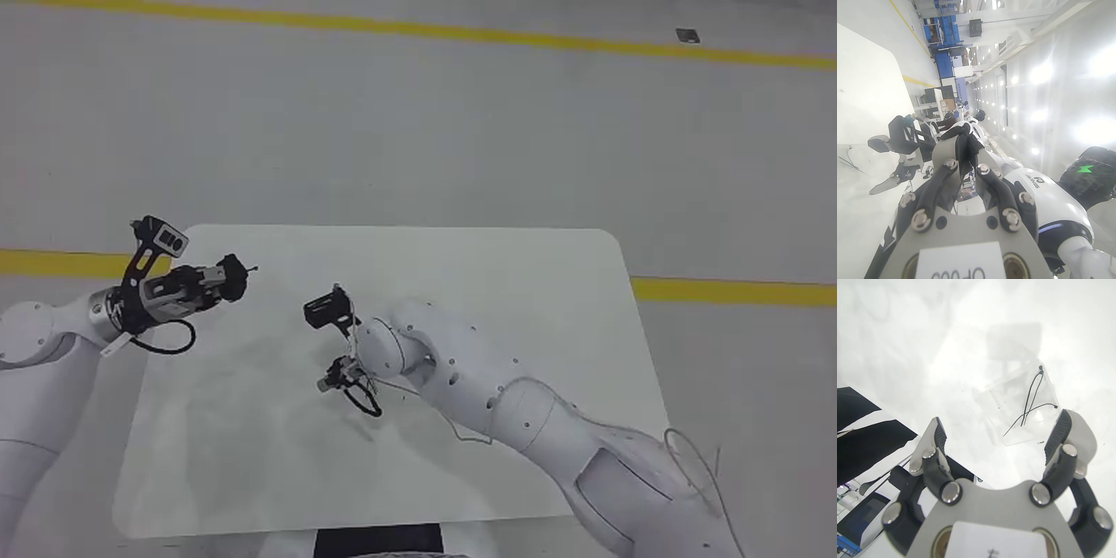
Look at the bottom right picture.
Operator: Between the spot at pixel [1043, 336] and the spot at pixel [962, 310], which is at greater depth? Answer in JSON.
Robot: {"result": "spot at pixel [962, 310]"}
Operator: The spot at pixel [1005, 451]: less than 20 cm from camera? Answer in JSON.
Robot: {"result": false}
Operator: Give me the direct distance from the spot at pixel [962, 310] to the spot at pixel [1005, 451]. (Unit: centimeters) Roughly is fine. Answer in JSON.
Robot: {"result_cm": 24}
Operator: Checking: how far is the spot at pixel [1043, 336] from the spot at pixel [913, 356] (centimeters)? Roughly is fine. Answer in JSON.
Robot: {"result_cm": 21}
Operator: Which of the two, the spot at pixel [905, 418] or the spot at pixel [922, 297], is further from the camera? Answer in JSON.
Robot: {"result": "spot at pixel [905, 418]"}
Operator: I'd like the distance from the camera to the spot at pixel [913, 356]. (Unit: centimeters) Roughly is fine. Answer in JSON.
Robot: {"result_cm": 21}
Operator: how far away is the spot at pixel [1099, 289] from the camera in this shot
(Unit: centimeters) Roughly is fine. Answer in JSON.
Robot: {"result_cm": 8}
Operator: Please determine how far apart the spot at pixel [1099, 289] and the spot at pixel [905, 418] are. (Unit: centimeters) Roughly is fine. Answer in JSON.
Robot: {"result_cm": 39}
